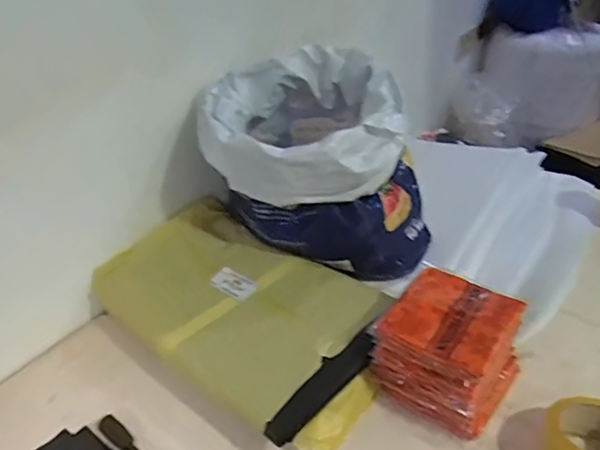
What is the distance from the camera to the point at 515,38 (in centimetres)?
158.3

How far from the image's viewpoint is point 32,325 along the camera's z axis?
739 mm

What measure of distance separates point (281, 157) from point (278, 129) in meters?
0.332

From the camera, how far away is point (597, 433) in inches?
23.10

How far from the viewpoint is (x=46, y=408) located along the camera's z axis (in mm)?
696

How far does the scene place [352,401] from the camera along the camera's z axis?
642 mm

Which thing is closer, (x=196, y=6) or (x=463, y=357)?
(x=463, y=357)

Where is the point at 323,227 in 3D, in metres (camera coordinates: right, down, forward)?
(0.034, 0.003, 0.759)

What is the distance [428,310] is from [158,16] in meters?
0.931

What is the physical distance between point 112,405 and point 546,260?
0.831 metres

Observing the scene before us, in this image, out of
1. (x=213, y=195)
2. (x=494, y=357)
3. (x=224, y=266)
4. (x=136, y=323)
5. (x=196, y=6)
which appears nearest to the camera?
(x=494, y=357)

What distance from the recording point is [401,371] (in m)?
0.622

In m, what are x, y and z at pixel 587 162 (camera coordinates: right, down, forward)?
(0.781, -0.169, 1.422)

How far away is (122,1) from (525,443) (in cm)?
116.8

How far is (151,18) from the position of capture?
3.908ft

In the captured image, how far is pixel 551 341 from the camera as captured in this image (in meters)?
0.691

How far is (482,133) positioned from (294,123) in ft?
2.649

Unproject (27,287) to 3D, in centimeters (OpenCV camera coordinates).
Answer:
(-38.1, 8.7, 73.2)

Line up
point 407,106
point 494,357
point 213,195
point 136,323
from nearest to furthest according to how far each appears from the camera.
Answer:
point 494,357
point 136,323
point 213,195
point 407,106

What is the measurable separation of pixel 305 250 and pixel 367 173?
18.3 centimetres

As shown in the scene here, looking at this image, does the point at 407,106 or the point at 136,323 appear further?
the point at 407,106

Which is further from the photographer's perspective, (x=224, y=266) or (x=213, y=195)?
(x=213, y=195)

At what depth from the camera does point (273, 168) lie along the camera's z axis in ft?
2.241
